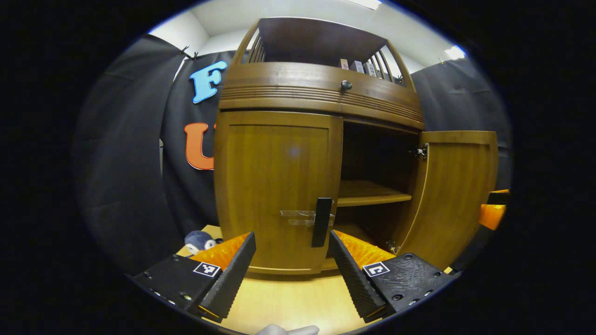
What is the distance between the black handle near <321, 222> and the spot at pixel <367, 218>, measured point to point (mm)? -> 415 mm
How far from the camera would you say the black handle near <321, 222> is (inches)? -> 11.6 in
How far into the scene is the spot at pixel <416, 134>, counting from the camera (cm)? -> 30.0 cm
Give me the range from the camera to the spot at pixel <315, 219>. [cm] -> 29.4 cm
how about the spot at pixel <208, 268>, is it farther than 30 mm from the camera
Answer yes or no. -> yes
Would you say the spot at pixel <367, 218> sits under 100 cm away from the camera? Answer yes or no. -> yes
